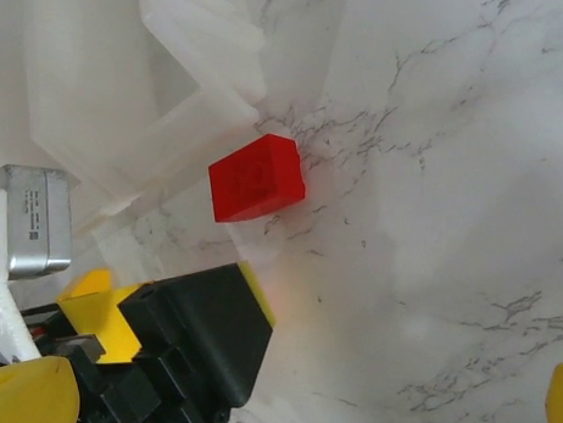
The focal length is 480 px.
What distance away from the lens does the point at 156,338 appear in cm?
18.3

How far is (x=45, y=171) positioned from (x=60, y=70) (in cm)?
12.3

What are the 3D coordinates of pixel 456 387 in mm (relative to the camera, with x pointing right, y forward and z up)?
(68, 184, -68)

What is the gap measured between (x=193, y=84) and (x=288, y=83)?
83 mm

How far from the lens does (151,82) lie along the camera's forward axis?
0.343m

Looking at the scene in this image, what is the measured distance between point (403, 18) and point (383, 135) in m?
0.053

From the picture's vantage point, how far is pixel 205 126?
24.5 cm

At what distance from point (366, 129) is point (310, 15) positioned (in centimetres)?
7.5

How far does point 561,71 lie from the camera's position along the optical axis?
164 millimetres

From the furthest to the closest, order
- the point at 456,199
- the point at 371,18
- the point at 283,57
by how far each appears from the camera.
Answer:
1. the point at 283,57
2. the point at 371,18
3. the point at 456,199

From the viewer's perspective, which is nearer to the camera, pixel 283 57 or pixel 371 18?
pixel 371 18

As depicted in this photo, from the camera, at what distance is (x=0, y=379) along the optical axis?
8.4cm

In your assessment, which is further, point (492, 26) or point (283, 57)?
point (283, 57)

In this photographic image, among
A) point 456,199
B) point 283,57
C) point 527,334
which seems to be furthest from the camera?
point 283,57

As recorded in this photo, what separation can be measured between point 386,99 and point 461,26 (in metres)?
0.043

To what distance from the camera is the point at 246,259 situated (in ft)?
0.885

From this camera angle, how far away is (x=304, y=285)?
24.0cm

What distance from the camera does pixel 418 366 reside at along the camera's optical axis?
19.5 centimetres

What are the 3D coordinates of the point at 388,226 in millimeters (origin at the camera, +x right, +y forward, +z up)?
(47, 210, -6)

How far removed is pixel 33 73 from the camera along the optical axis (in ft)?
0.944

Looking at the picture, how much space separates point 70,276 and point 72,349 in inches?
10.45

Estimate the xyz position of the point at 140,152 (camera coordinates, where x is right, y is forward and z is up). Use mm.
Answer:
(-79, 274, 33)

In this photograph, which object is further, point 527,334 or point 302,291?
point 302,291
